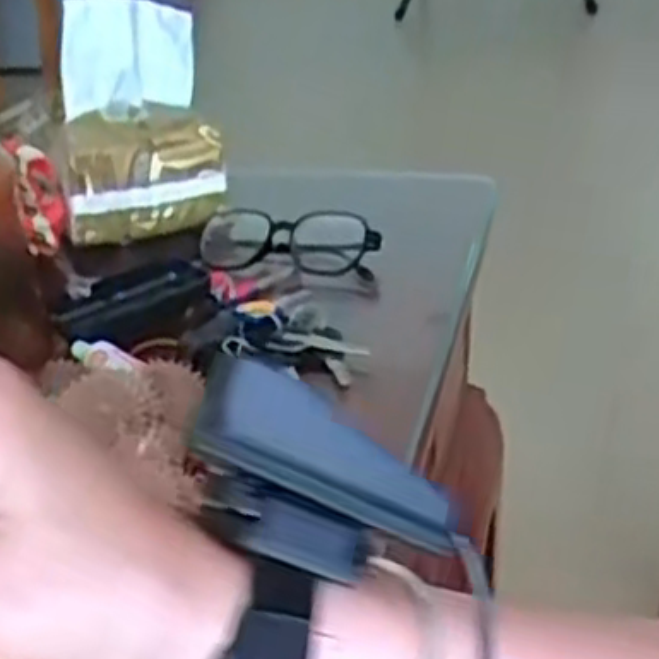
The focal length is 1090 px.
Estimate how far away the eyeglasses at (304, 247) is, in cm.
79.2
